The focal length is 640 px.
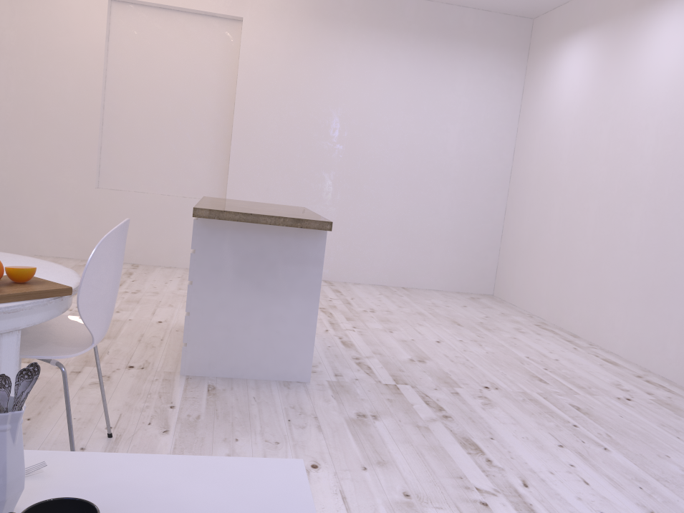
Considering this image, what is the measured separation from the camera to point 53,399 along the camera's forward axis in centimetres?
266

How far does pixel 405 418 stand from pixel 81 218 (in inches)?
172

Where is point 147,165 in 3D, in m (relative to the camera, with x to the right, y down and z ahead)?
(-1.92, -0.90, 6.26)

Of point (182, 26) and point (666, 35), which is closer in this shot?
point (666, 35)

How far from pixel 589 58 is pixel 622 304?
7.21ft

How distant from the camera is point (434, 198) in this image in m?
6.67

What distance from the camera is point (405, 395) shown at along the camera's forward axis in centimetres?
324

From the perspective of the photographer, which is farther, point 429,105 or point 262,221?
point 429,105

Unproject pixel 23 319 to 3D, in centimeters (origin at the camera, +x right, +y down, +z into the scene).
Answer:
(-85, 17, 170)

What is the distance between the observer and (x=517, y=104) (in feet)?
21.9

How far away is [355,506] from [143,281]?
380 cm

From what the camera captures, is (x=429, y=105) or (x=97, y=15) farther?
(x=429, y=105)

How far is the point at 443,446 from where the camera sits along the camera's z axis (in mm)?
2647

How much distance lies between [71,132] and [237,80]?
64.3 inches

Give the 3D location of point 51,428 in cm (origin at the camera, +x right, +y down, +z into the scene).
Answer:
(-109, 64, 239)

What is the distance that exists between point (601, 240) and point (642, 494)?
2.97m

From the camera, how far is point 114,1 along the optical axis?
6.01 m

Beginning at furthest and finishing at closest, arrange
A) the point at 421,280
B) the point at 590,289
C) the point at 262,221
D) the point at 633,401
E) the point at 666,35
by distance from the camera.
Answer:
the point at 421,280, the point at 590,289, the point at 666,35, the point at 633,401, the point at 262,221

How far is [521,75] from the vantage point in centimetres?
665

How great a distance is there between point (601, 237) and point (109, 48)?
4760 mm

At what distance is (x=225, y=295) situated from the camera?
3130mm

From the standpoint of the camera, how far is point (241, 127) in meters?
6.24

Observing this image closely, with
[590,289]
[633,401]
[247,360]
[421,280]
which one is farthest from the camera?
[421,280]
